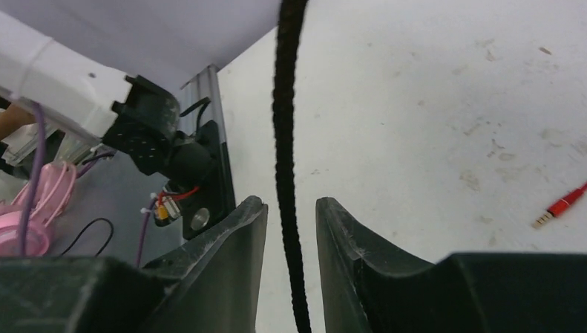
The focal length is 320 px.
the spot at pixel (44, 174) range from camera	644 millimetres
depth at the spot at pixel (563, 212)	211 millimetres
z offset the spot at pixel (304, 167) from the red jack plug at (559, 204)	155 millimetres
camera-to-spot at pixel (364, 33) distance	437 millimetres
